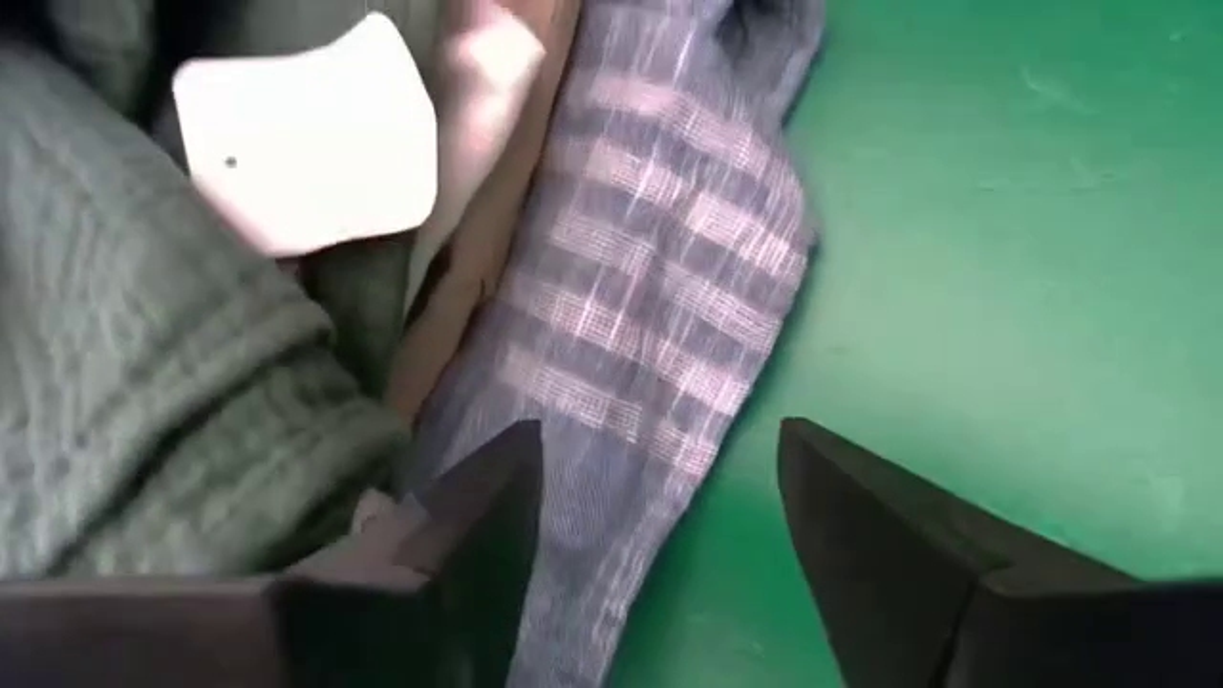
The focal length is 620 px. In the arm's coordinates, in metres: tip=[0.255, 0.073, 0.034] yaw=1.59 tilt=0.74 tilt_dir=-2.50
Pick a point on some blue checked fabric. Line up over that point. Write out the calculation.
Blue checked fabric: pixel (631, 323)
Going straight down, the gripper lands at: (738, 457)
Gap right in the image ≈ -0.022 m
Gap up in the image ≈ 0.032 m
Image right, in the arm's axes = (cos(yaw), sin(yaw)) = (cos(1.59), sin(1.59)) = (-0.019, 1.000)
Image up, in the arm's axes = (-sin(yaw), cos(yaw)) = (-1.000, -0.019)
Move = gap right * image right + gap up * image up = -0.022 * (-0.019, 1.000) + 0.032 * (-1.000, -0.019) = (-0.032, -0.023) m
Goal = tip + move = (0.255, 0.073) + (-0.032, -0.023) = (0.223, 0.050) m
Length of the move = sqrt((-0.032)^2 + (-0.023)^2) = 0.039 m
Lined up before the move (within 0.02 m)? 0.039 >= 0.02, so no
